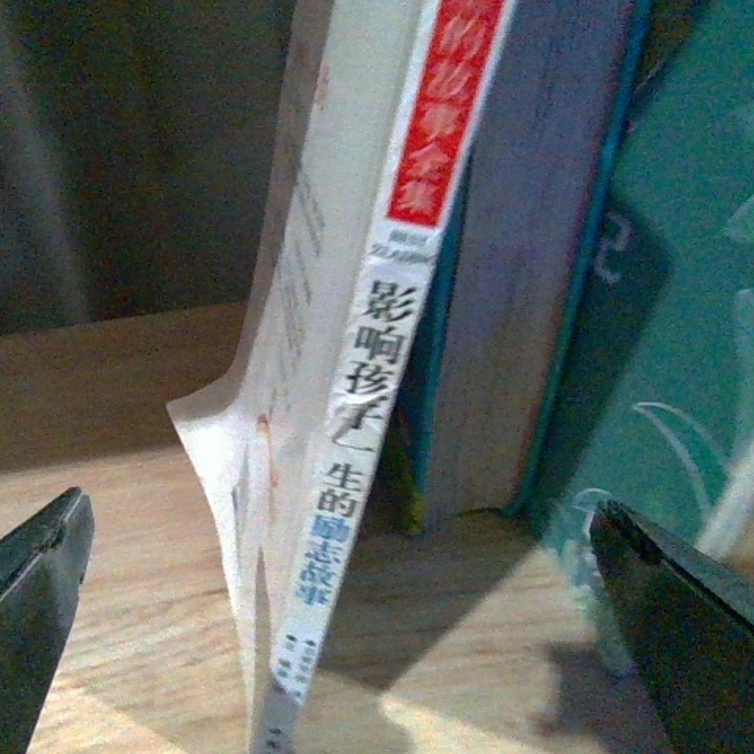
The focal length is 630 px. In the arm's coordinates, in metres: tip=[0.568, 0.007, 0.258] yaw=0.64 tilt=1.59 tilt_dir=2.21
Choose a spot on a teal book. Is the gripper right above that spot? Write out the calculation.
Teal book: at (687, 281)
Going straight down, the gripper lands at: (338, 516)
Gap right in the picture ≈ 0.080 m
Gap up in the picture ≈ 0.049 m
Picture right, in the arm's axes = (cos(yaw), sin(yaw)) = (cos(0.64), sin(0.64)) = (0.802, 0.597)
Picture up, in the arm's axes = (-sin(yaw), cos(yaw)) = (-0.597, 0.802)
Move = gap right × picture right + gap up × picture up = 0.080 × (0.802, 0.597) + 0.049 × (-0.597, 0.802) = (0.035, 0.087) m
Goal = tip + move = (0.568, 0.007) + (0.035, 0.087) = (0.603, 0.094) m
Length of the move = √(0.035² + 0.087²) = 0.094 m
Lined up (within 0.02 m)? 0.094 ≥ 0.02, so no
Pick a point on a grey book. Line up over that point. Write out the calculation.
Grey book: at (522, 300)
Going straight down, the gripper lands at: (338, 516)
Gap right in the picture ≈ 0.057 m
Gap up in the picture ≈ 0.082 m
Picture right, in the arm's axes = (cos(yaw), sin(yaw)) = (cos(0.64), sin(0.64)) = (0.802, 0.597)
Picture up, in the arm's axes = (-sin(yaw), cos(yaw)) = (-0.597, 0.802)
Move = gap right × picture right + gap up × picture up = 0.057 × (0.802, 0.597) + 0.082 × (-0.597, 0.802) = (-0.003, 0.100) m
Goal = tip + move = (0.568, 0.007) + (-0.003, 0.100) = (0.565, 0.107) m
Length of the move = √((-0.003)² + 0.100²) = 0.100 m
Already lined up (within 0.02 m)? 0.100 ≥ 0.02, so no
